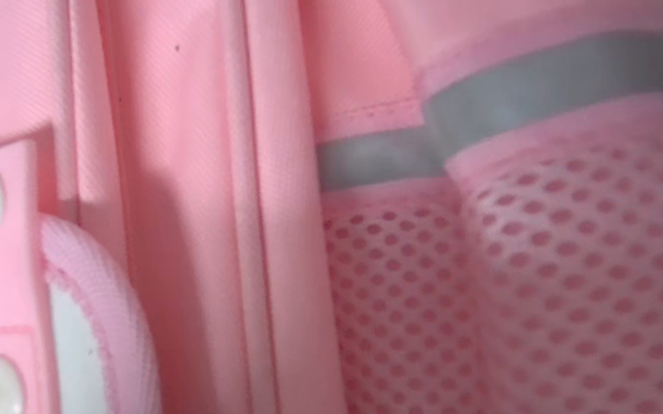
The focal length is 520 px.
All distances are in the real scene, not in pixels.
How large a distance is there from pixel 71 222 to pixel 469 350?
0.240 feet

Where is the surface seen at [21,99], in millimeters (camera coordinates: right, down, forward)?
(-59, -20, 90)

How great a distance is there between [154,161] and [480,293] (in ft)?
0.20

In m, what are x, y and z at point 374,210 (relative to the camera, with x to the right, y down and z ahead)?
(0.007, 0.001, 0.100)

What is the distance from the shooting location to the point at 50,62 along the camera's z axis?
3.49 inches

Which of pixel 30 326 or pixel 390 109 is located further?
pixel 390 109

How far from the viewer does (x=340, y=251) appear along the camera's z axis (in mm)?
99

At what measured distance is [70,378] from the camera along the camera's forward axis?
7.9 centimetres

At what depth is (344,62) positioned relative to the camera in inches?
4.03

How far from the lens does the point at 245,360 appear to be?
0.09 metres

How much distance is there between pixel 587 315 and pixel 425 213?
27mm

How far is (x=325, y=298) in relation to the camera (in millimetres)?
91

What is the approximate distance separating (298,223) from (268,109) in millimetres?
19

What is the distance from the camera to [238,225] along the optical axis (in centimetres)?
9.0

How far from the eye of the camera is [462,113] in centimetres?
9.5

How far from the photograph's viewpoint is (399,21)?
0.317 feet

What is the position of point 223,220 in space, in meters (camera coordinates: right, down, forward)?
(-0.019, 0.002, 0.091)

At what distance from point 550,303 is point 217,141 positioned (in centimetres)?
5.8

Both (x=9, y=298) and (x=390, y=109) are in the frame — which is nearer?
(x=9, y=298)

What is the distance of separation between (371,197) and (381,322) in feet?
0.07

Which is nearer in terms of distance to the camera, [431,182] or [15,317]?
[15,317]
